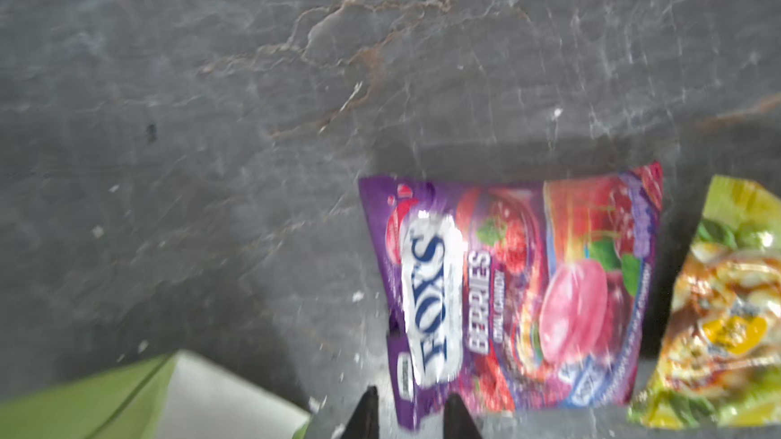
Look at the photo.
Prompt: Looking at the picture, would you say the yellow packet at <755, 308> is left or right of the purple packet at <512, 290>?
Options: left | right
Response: right

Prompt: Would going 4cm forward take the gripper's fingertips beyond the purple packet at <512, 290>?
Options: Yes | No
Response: No

